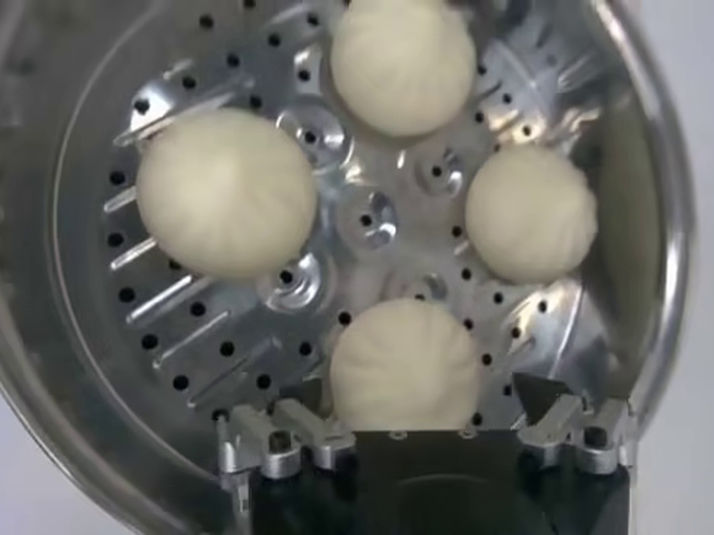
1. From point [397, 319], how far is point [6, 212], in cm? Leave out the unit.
16.3
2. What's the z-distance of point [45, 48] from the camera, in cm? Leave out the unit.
19.0
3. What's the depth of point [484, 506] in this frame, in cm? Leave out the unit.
12.7
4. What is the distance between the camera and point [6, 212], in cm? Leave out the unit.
17.9
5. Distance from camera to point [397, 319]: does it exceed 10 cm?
yes
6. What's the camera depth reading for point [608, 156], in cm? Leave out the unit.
25.6
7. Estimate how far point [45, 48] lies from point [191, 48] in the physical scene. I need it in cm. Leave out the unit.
6.8
